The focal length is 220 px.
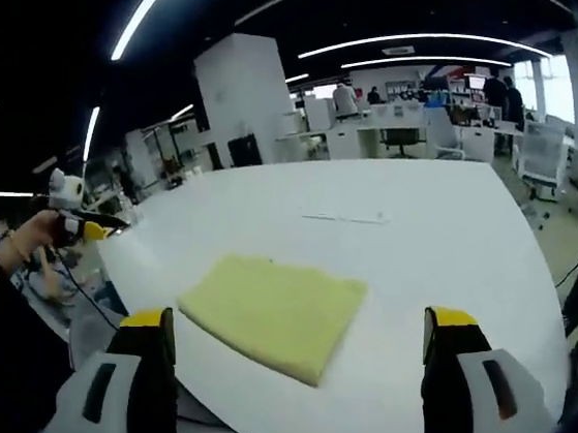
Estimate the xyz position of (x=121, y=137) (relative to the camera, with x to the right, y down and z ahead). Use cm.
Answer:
(-448.4, -205.9, 427.8)

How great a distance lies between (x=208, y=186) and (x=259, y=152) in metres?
1.856

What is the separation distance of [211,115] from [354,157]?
8.091 ft

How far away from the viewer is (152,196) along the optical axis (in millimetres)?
1718

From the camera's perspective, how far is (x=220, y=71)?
2.772 metres

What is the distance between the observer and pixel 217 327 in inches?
14.87

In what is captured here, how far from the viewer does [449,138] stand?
1.637m

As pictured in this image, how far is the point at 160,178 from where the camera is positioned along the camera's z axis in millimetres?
5352

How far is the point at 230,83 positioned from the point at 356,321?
3.473 metres

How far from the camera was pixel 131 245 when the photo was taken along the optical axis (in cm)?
86.0

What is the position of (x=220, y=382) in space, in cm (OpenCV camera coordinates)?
(-11.5, 27.2, 26.9)

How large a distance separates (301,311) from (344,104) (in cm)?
448.2

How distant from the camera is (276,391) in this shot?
0.246m

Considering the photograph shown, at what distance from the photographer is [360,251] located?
19.09 inches

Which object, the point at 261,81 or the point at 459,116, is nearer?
the point at 459,116

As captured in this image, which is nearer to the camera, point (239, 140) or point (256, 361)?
point (256, 361)

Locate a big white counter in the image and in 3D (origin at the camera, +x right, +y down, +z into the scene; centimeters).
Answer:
[426,225], at (35.9, 2.5, 49.2)

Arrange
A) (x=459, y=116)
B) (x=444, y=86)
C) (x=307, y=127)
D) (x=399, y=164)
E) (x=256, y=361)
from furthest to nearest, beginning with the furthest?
(x=444, y=86)
(x=307, y=127)
(x=459, y=116)
(x=399, y=164)
(x=256, y=361)
